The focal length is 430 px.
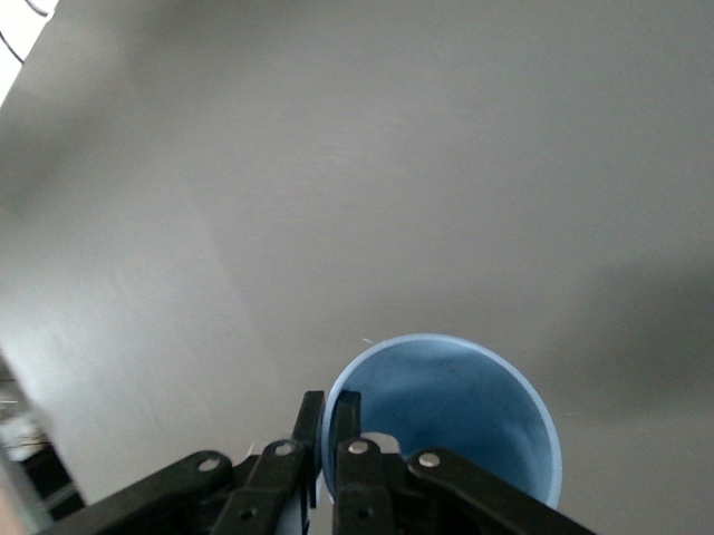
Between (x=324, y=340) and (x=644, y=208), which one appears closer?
(x=644, y=208)

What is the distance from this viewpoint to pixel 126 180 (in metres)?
0.519

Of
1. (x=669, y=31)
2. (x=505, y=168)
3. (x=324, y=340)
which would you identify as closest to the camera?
(x=669, y=31)

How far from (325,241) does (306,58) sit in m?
0.155

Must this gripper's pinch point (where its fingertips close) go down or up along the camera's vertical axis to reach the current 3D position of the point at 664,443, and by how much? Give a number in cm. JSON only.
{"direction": "down", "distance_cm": 5.9}

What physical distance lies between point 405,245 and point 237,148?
194mm

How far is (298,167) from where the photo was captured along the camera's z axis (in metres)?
0.389

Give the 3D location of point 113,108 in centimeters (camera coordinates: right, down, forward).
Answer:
(-28.4, -18.8, 49.2)

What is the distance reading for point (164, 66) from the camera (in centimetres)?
43.3

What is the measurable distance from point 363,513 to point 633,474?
1.073 feet

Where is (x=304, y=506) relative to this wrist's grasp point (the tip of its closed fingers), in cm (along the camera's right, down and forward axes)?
(-0.6, 0.4, -4.4)

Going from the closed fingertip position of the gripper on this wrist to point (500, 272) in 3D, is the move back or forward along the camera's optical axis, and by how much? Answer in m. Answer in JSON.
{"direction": "forward", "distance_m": 0.162}

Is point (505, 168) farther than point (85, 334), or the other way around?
point (85, 334)

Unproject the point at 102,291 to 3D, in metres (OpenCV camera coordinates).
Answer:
(-0.377, 0.028, 0.626)

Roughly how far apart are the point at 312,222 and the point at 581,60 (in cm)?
24.0

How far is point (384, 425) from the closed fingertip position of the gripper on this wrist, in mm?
40

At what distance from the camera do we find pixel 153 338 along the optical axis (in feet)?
1.955

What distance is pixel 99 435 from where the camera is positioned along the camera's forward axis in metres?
0.785

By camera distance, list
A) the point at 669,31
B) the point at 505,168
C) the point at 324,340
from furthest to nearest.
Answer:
the point at 324,340, the point at 505,168, the point at 669,31

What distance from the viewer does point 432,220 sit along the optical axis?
340mm

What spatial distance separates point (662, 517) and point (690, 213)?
229mm

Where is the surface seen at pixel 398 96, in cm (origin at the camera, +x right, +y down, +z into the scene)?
(2.9, -13.2, 32.4)

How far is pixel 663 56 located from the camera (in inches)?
9.50

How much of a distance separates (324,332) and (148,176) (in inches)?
10.90

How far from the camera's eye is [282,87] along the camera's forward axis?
1.221 ft

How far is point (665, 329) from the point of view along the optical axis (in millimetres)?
281
